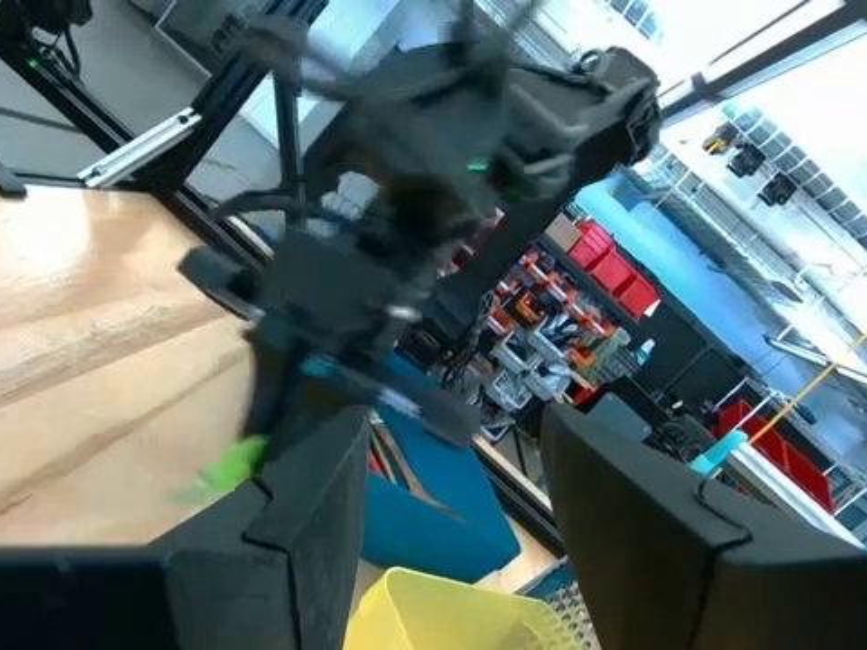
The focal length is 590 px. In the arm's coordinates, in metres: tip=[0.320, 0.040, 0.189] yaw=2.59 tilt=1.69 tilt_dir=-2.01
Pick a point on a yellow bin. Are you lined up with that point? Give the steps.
Yellow bin: pixel (423, 612)
Going straight down, the gripper lands: below the picture
Error right in the picture ~ 0.128 m
Error up in the picture ~ 0.198 m
Picture right, in the arm's axes = (cos(yaw), sin(yaw)) = (cos(2.59), sin(2.59)) = (-0.852, 0.524)
Picture up, in the arm's axes = (-sin(yaw), cos(yaw)) = (-0.524, -0.852)
Move = error right * picture right + error up * picture up = 0.128 * (-0.852, 0.524) + 0.198 * (-0.524, -0.852) = (-0.213, -0.102) m
Target = tip + move = (0.320, 0.040) + (-0.213, -0.102) = (0.107, -0.062) m
Distance to move = sqrt((-0.213)**2 + (-0.102)**2) = 0.236 m
Lined up (within 0.02 m)? 0.236 >= 0.02, so no
